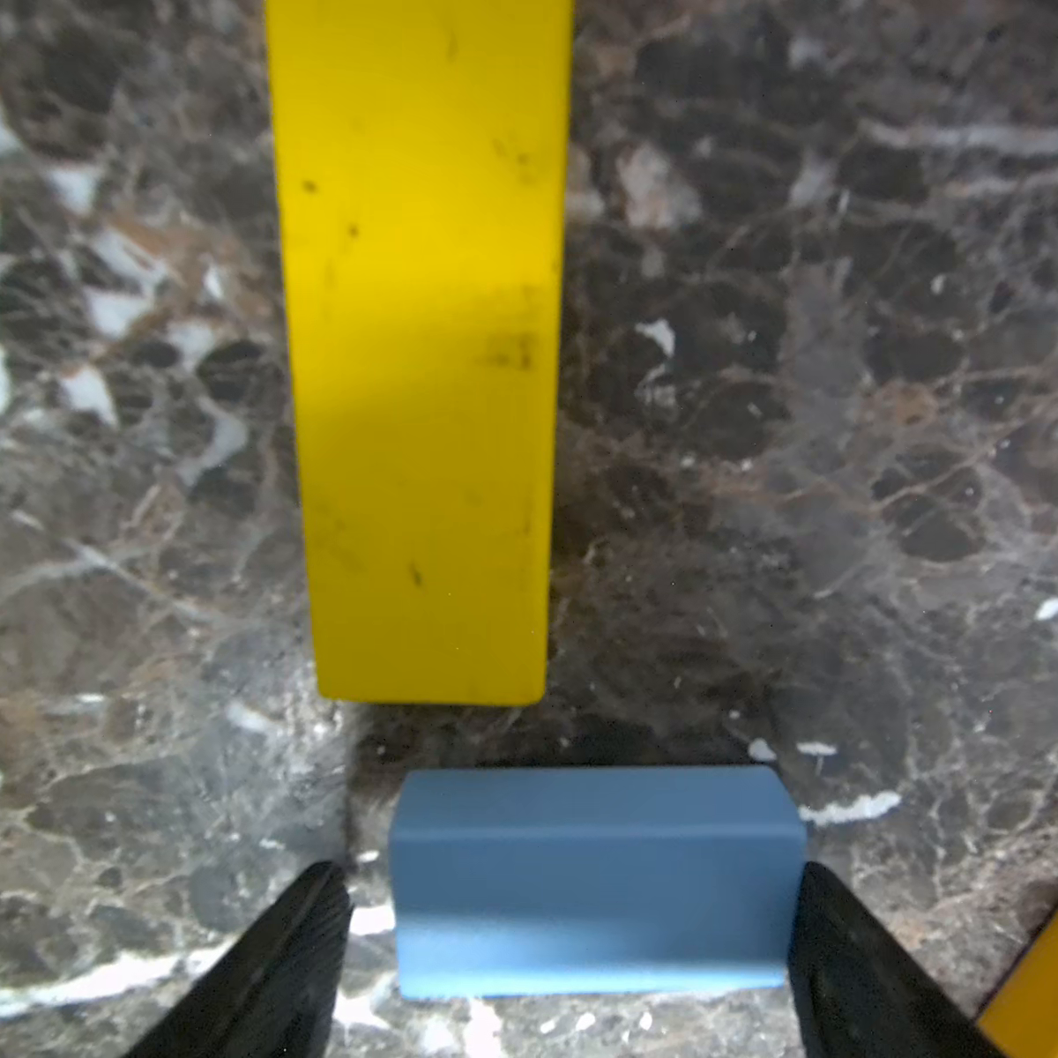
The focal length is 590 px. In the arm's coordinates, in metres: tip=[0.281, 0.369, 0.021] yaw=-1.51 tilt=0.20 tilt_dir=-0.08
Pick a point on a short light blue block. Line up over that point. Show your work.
Short light blue block: at (596, 880)
Spot straight below the gripper: (567, 879)
Error right in the image: about 0.003 m
Error up in the image: about 0.012 m
Image right, in the arm's axes = (cos(yaw), sin(yaw)) = (cos(-1.51), sin(-1.51)) = (0.061, -0.998)
Image up, in the arm's axes = (-sin(yaw), cos(yaw)) = (0.998, 0.061)
Move = error right * image right + error up * image up = 0.003 * (0.061, -0.998) + 0.012 * (0.998, 0.061) = (0.012, -0.002) m
New position = tip + move = (0.281, 0.369) + (0.012, -0.002) = (0.293, 0.367) m
Distance to move = sqrt(0.012^2 + (-0.002)^2) = 0.012 m
Already lined up (within 0.02 m)? 0.012 < 0.02, so yes
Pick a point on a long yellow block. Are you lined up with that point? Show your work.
Long yellow block: at (422, 349)
Spot straight below the gripper: (567, 879)
Error right in the image: about -0.016 m
Error up in the image: about 0.075 m
Image right, in the arm's axes = (cos(yaw), sin(yaw)) = (cos(-1.51), sin(-1.51)) = (0.061, -0.998)
Image up, in the arm's axes = (-sin(yaw), cos(yaw)) = (0.998, 0.061)
Move = error right * image right + error up * image up = -0.016 * (0.061, -0.998) + 0.075 * (0.998, 0.061) = (0.074, 0.021) m
New position = tip + move = (0.281, 0.369) + (0.074, 0.021) = (0.355, 0.390) m
Distance to move = sqrt(0.074^2 + 0.021^2) = 0.077 m
Lined up (within 0.02 m)? 0.077 >= 0.02, so no
